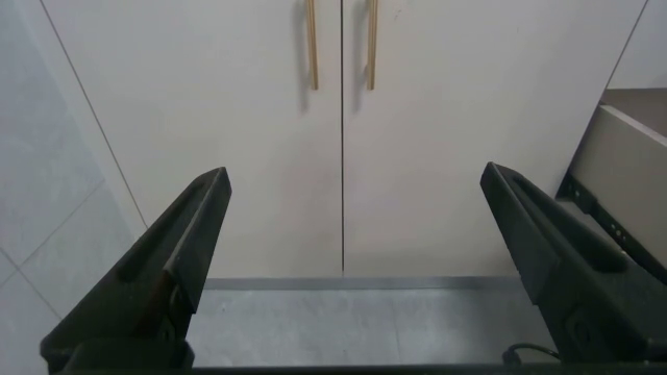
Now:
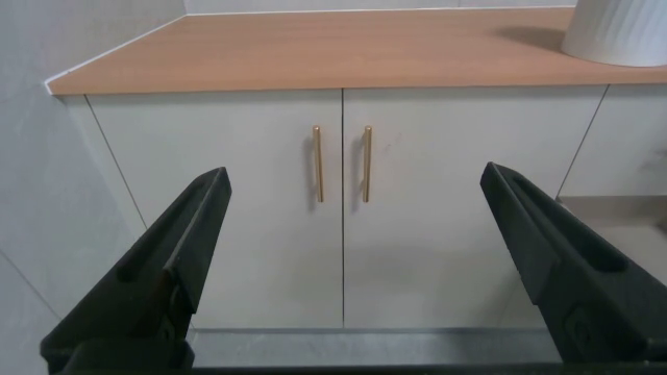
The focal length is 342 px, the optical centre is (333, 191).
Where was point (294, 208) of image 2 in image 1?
[283, 107]
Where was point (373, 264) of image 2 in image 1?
[378, 189]
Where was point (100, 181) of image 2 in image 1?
[45, 65]
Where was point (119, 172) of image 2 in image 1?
[68, 54]
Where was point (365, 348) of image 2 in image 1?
[367, 305]
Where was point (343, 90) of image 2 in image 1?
out of view
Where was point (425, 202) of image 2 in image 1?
[442, 98]
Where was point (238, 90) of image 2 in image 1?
out of view
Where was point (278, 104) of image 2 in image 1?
out of view
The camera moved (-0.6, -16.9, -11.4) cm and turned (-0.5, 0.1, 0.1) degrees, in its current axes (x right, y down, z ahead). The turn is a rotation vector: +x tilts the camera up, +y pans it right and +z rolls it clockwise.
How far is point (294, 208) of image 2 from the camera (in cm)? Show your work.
Same point in image 1: (283, 107)
Lens distortion: small
Without the rotation = (283, 107) rotated by (0.5, -0.1, -0.1) degrees = (282, 104)
Shift in y = 104 - 208 = -104 px
Pixels from centre = 104 - 191 = -87 px
Depth = (focal length * move down - pixels from centre * move ahead) / shift = (342 * (-16.9) - (-87) * (-11.4)) / (-104) = (-5779.8 - 991.8) / (-104) = -6771.6 / (-104) = 65.1 cm
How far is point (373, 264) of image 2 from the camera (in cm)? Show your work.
Same point in image 1: (378, 189)
Lens distortion: small
Without the rotation = (378, 189) rotated by (0.5, -0.1, -0.1) degrees = (377, 186)
Shift in y = 186 - 264 = -78 px
Pixels from centre = 186 - 191 = -5 px
Depth = (focal length * move down - pixels from centre * move ahead) / shift = (342 * (-16.9) - (-5) * (-11.4)) / (-78) = (-5779.8 - 57) / (-78) = -5836.8 / (-78) = 74.8 cm
